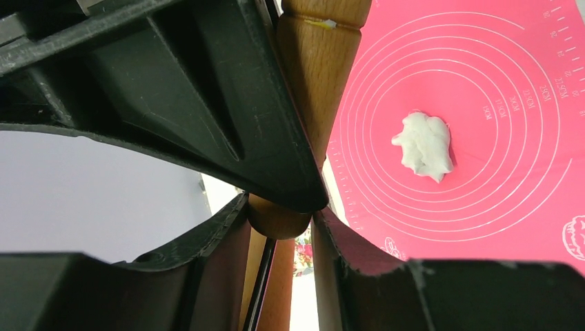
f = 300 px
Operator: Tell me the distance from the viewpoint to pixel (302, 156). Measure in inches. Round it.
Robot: About 4 inches from the camera.
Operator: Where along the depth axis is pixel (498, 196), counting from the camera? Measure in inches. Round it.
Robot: It's about 12 inches away.
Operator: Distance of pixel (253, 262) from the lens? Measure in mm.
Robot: It's roughly 126 millimeters from the lens.
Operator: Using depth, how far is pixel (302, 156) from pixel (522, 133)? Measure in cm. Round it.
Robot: It's about 30 centimeters.
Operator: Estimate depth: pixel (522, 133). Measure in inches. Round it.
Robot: 12 inches, roughly.
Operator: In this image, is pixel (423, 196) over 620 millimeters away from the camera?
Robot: Nope.
